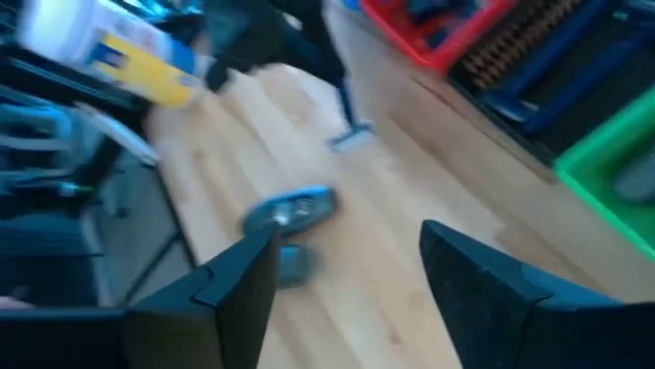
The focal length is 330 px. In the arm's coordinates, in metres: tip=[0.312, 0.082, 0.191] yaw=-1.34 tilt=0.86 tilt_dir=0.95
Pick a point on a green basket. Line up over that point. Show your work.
Green basket: pixel (590, 164)
Where the gripper would land: (492, 255)
Gap right in the picture ≈ 0.071 m
Gap up in the picture ≈ 0.055 m
Picture right, in the arm's axes = (cos(yaw), sin(yaw)) = (cos(-1.34), sin(-1.34)) = (0.229, -0.973)
Picture up, in the arm's axes = (-sin(yaw), cos(yaw)) = (0.973, 0.229)
Move = gap right × picture right + gap up × picture up = 0.071 × (0.229, -0.973) + 0.055 × (0.973, 0.229) = (0.070, -0.056) m
Target = tip + move = (0.312, 0.082) + (0.070, -0.056) = (0.382, 0.026) m
Distance to move = √(0.070² + (-0.056)²) = 0.090 m
Already lined up (within 0.02 m)? 0.090 ≥ 0.02, so no
